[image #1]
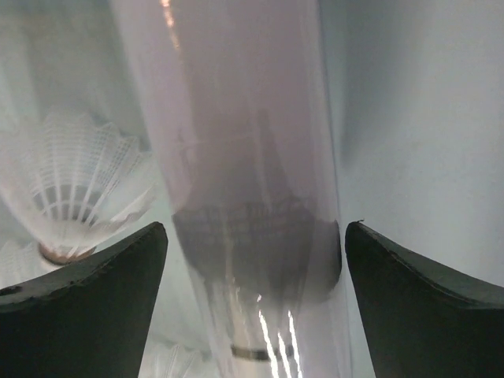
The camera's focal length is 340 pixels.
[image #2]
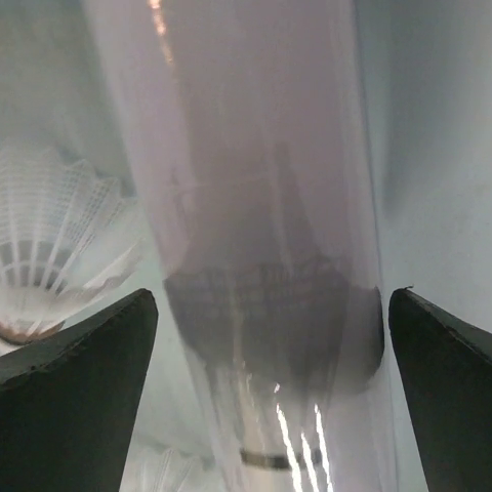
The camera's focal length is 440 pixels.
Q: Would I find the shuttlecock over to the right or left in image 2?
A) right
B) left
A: B)
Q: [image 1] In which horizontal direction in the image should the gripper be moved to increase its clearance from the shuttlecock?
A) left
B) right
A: B)
